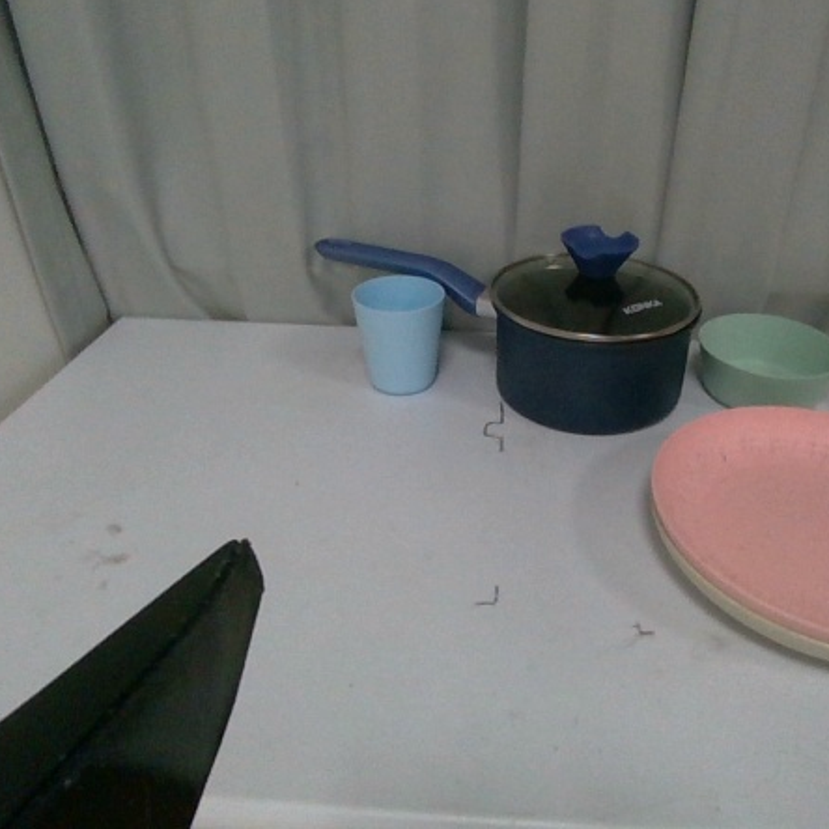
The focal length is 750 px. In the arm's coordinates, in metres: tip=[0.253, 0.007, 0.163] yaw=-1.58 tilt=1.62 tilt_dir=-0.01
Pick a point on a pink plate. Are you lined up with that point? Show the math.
Pink plate: at (779, 503)
Spot straight below the gripper: below the picture
Error right in the picture ≈ 0.201 m
Error up in the picture ≈ 0.331 m
Picture right, in the arm's axes = (cos(yaw), sin(yaw)) = (cos(-1.58), sin(-1.58)) = (-0.009, -1.000)
Picture up, in the arm's axes = (-sin(yaw), cos(yaw)) = (1.000, -0.009)
Move = error right * picture right + error up * picture up = 0.201 * (-0.009, -1.000) + 0.331 * (1.000, -0.009) = (0.329, -0.204) m
Target = tip + move = (0.253, 0.007) + (0.329, -0.204) = (0.582, -0.197) m
Distance to move = sqrt(0.329^2 + (-0.204)^2) = 0.387 m
Lined up (within 0.02 m)? 0.387 >= 0.02, so no
